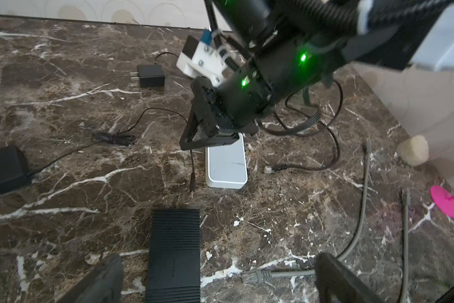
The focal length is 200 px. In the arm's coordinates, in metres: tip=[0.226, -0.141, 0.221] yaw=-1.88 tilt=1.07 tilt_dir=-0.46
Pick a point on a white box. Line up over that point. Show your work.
White box: at (226, 170)
Spot straight below the gripper: (175, 284)
Gap right in the image ~ 0.069 m
Gap up in the image ~ 0.154 m
Image right, in the arm's axes = (cos(yaw), sin(yaw)) = (cos(-1.88), sin(-1.88)) = (-0.304, -0.953)
Image up, in the arm's axes = (-sin(yaw), cos(yaw)) = (0.953, -0.304)
Move = gap right * image right + gap up * image up = 0.069 * (-0.304, -0.953) + 0.154 * (0.953, -0.304) = (0.126, -0.113) m
Goal = tip + move = (0.226, -0.141) + (0.126, -0.113) = (0.352, -0.254) m
Length of the move = sqrt(0.126**2 + (-0.113)**2) = 0.169 m
Lined up already (within 0.02 m)? 0.169 >= 0.02, so no
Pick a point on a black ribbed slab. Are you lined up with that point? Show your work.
Black ribbed slab: at (174, 267)
Spot straight below the gripper: (175, 284)
Gap right in the image ~ -0.002 m
Gap up in the image ~ 0.017 m
Image right, in the arm's axes = (cos(yaw), sin(yaw)) = (cos(-1.88), sin(-1.88)) = (-0.304, -0.953)
Image up, in the arm's axes = (-sin(yaw), cos(yaw)) = (0.953, -0.304)
Move = gap right * image right + gap up * image up = -0.002 * (-0.304, -0.953) + 0.017 * (0.953, -0.304) = (0.017, -0.003) m
Goal = tip + move = (0.226, -0.141) + (0.017, -0.003) = (0.243, -0.144) m
Length of the move = sqrt(0.017**2 + (-0.003)**2) = 0.017 m
Lined up (within 0.02 m)? 0.017 < 0.02, so yes
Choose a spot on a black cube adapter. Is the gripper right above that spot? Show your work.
Black cube adapter: at (4, 170)
Spot straight below the gripper: (175, 284)
Gap right in the image ~ -0.228 m
Gap up in the image ~ 0.117 m
Image right, in the arm's axes = (cos(yaw), sin(yaw)) = (cos(-1.88), sin(-1.88)) = (-0.304, -0.953)
Image up, in the arm's axes = (-sin(yaw), cos(yaw)) = (0.953, -0.304)
Move = gap right * image right + gap up * image up = -0.228 * (-0.304, -0.953) + 0.117 * (0.953, -0.304) = (0.181, 0.182) m
Goal = tip + move = (0.226, -0.141) + (0.181, 0.182) = (0.407, 0.041) m
Length of the move = sqrt(0.181**2 + 0.182**2) = 0.257 m
Lined up (within 0.02 m)? 0.257 >= 0.02, so no
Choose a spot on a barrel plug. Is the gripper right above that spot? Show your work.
Barrel plug: at (191, 185)
Spot straight below the gripper: (175, 284)
Gap right in the image ~ 0.015 m
Gap up in the image ~ 0.132 m
Image right, in the arm's axes = (cos(yaw), sin(yaw)) = (cos(-1.88), sin(-1.88)) = (-0.304, -0.953)
Image up, in the arm's axes = (-sin(yaw), cos(yaw)) = (0.953, -0.304)
Move = gap right * image right + gap up * image up = 0.015 * (-0.304, -0.953) + 0.132 * (0.953, -0.304) = (0.121, -0.054) m
Goal = tip + move = (0.226, -0.141) + (0.121, -0.054) = (0.347, -0.195) m
Length of the move = sqrt(0.121**2 + (-0.054)**2) = 0.133 m
Lined up (within 0.02 m)? 0.133 >= 0.02, so no
